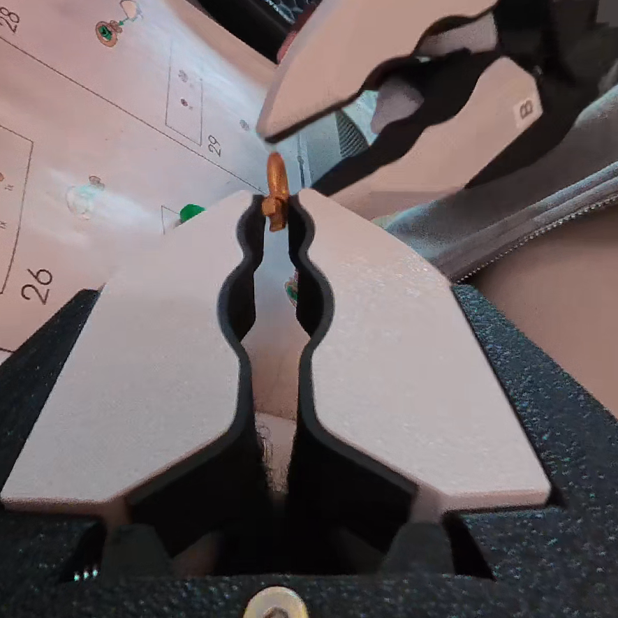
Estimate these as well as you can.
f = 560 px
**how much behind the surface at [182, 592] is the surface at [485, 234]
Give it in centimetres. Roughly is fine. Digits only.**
21

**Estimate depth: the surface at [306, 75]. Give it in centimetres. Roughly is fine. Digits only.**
13

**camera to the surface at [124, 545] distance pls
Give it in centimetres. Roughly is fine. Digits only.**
6

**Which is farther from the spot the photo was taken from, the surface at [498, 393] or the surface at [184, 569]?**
surface at [184, 569]

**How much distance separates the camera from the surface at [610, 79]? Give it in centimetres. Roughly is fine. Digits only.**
28

